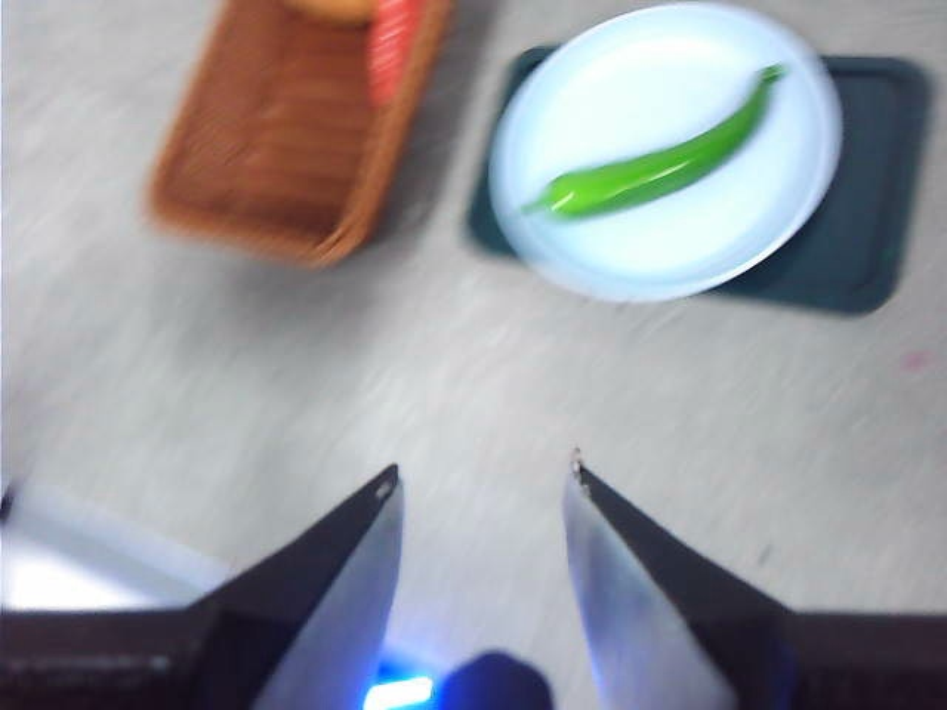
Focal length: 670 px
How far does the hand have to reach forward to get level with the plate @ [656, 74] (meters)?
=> 0.376 m
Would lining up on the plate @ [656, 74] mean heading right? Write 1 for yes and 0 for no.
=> 1
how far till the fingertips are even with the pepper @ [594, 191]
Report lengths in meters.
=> 0.310 m
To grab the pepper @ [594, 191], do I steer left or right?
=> right
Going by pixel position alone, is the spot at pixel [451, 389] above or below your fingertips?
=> above
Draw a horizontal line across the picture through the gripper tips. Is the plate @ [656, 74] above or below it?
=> above
